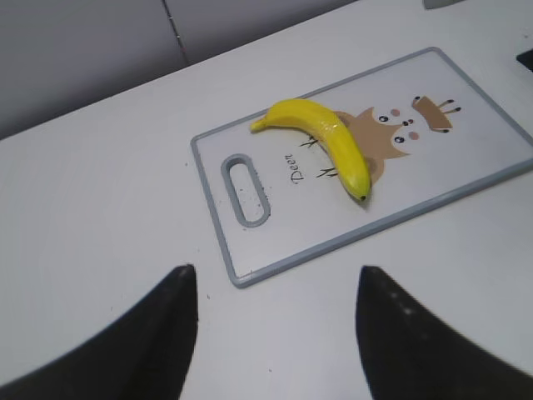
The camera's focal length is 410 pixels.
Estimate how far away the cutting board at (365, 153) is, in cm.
49.1
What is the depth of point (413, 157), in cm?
47.3
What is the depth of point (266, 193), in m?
0.48
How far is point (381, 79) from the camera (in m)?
0.56
